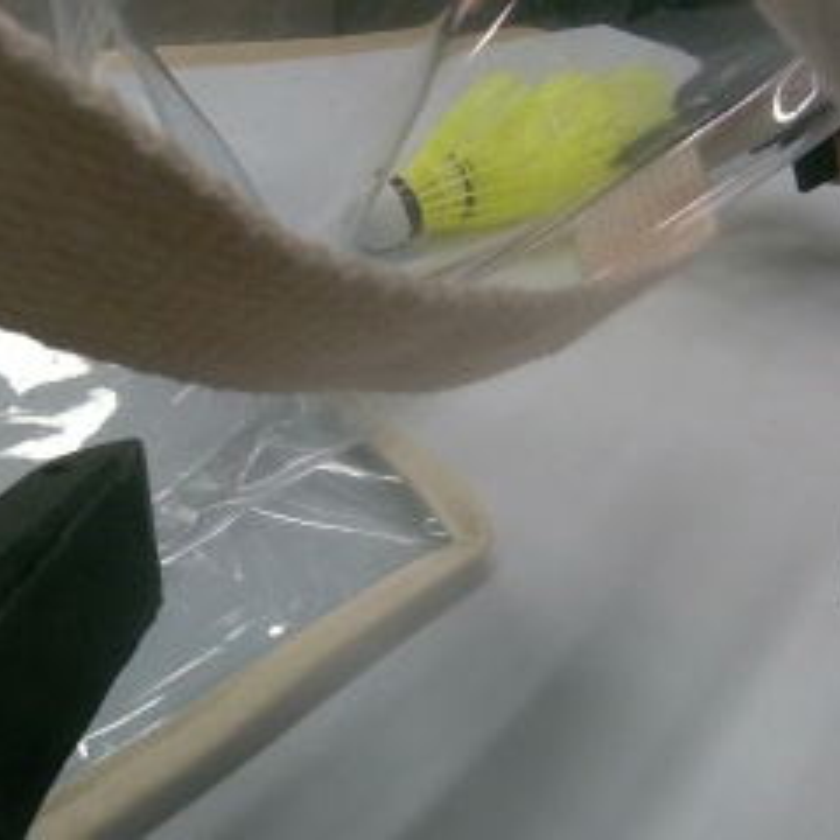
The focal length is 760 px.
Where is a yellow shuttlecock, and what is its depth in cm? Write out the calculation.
Position in the image: (526, 141)
Endpoints: (406, 170), (669, 109)
Span in the image = √((669 − 406)² + (170 − 109)²) = 270 px
True span ≈ 11.4 cm
Distance = focal length × true span ÷ span in the image = 760 × 11.4 ÷ 270 = 32.1 cm
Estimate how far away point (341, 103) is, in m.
0.408
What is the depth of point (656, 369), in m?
0.265
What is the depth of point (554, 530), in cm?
20.0
